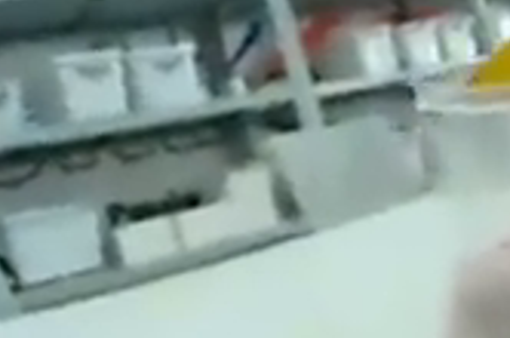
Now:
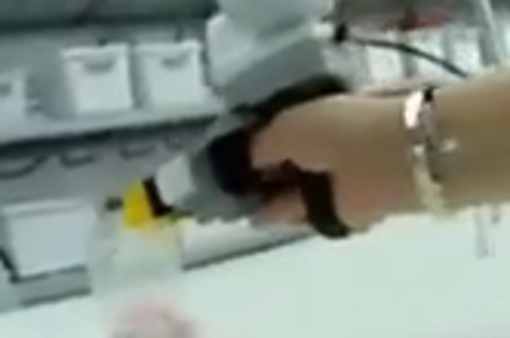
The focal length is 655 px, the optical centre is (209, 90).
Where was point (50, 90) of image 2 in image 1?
[45, 98]
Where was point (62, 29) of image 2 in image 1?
[56, 36]
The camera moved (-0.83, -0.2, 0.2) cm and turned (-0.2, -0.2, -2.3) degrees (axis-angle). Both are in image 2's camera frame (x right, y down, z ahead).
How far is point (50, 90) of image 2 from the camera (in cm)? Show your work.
In image 1: (45, 98)
Lens distortion: small
Without the rotation = (45, 98) rotated by (0.2, 0.2, 2.3) degrees = (47, 89)
Parallax in x = 47 - 50 = -3 px, too small to triangulate
Depth: about 247.7 cm
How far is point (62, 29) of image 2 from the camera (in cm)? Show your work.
In image 1: (56, 36)
Lens distortion: small
Without the rotation = (56, 36) rotated by (0.2, 0.2, 2.3) degrees = (61, 28)
Parallax in x = 61 - 62 = -1 px, too small to triangulate
Depth: about 295.9 cm
